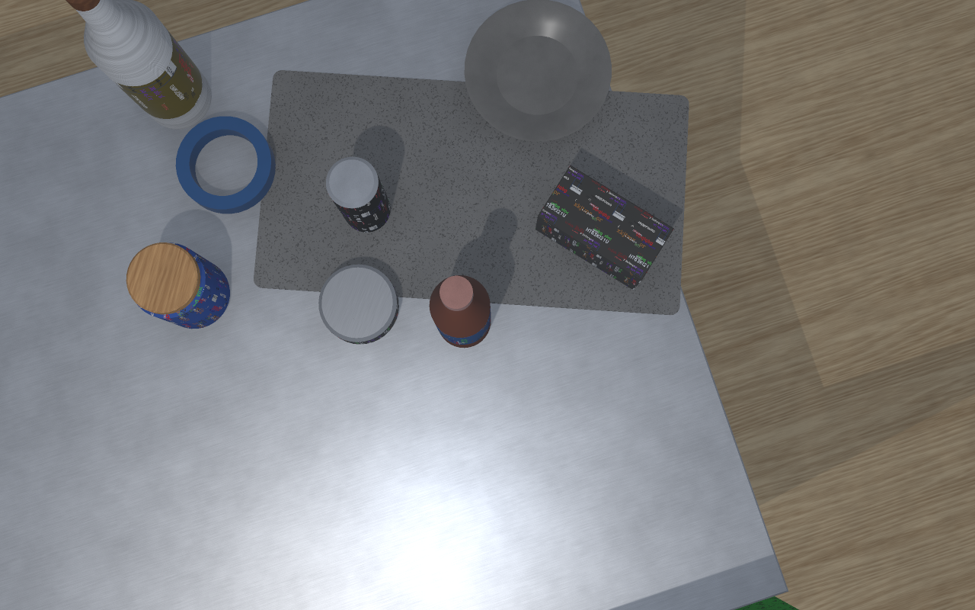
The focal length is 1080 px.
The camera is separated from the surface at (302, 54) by 49 in.
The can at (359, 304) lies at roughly 46 in from the camera.
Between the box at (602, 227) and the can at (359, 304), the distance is 11 in.
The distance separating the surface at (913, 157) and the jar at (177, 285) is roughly 63 in.
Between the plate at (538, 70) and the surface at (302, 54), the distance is 11 in.
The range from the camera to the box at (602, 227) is 45 in.
